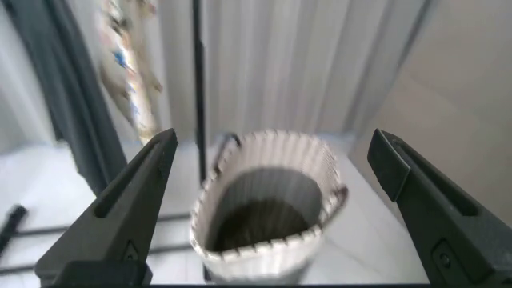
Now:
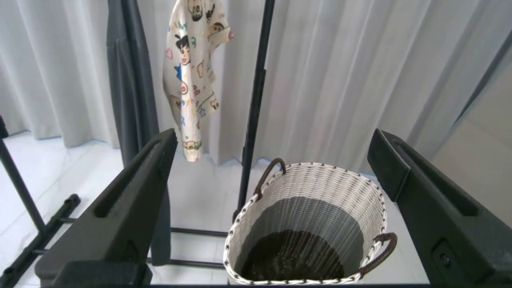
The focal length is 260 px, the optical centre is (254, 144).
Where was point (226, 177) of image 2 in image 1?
[185, 159]
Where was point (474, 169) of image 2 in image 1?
[411, 115]
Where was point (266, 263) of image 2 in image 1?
[238, 234]
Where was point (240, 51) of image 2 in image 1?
[177, 25]
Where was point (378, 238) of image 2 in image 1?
[332, 193]
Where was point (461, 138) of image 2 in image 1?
[399, 89]
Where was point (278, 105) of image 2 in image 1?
[226, 78]
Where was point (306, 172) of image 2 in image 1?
[262, 142]
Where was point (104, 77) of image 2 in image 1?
[24, 70]
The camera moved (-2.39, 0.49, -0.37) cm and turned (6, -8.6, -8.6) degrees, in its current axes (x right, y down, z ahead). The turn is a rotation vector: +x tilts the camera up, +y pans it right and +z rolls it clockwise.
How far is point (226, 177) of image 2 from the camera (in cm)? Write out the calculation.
In image 1: (185, 159)
Lens distortion: small
Without the rotation = (185, 159) rotated by (-6, 8.6, 8.6) degrees = (221, 178)
Parallax in x = 221 − 226 = -5 px, too small to triangulate
Depth ≈ 140.7 cm
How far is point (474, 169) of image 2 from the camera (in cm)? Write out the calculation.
In image 1: (411, 115)
Lens distortion: small
Without the rotation = (411, 115) rotated by (-6, 8.6, 8.6) degrees = (470, 170)
Parallax in x = 470 − 474 = -4 px, too small to triangulate
Depth ≈ 105.7 cm
